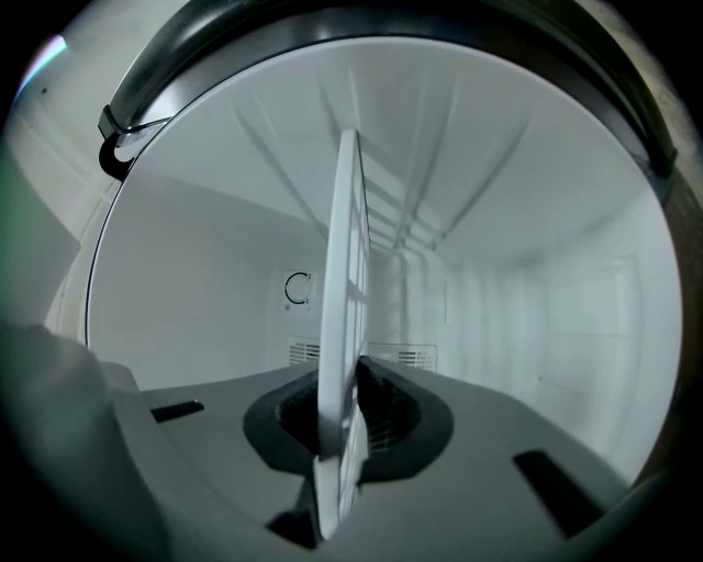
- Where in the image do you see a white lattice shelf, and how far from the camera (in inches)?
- (348, 276), 2.7 in
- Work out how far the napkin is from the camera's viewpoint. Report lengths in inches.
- I can't see the napkin here.
